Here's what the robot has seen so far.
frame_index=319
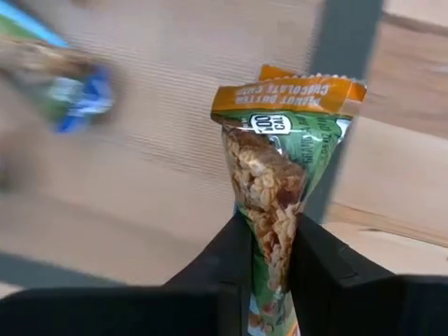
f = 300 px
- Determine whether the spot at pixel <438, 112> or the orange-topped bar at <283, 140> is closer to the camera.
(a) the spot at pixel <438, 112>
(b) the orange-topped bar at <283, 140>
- b
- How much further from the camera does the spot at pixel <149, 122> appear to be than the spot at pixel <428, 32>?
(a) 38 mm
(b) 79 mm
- a
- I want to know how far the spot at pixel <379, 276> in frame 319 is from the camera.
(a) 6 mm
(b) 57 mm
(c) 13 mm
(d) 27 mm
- b
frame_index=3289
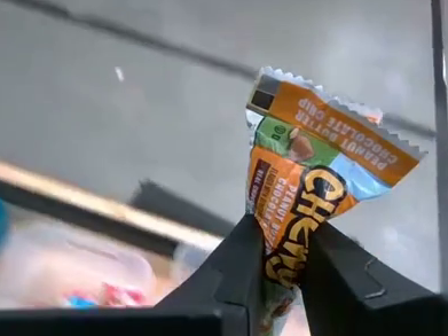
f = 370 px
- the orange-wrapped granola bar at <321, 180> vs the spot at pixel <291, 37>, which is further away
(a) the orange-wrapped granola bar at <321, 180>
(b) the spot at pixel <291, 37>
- b
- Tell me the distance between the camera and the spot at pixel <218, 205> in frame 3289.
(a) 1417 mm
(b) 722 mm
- a
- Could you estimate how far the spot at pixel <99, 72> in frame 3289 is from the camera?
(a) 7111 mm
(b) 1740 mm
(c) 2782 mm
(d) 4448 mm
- b
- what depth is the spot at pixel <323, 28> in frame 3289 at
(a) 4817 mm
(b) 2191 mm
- b
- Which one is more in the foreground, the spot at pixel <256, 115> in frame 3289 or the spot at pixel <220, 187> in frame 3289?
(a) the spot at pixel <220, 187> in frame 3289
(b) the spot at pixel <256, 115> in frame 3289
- b
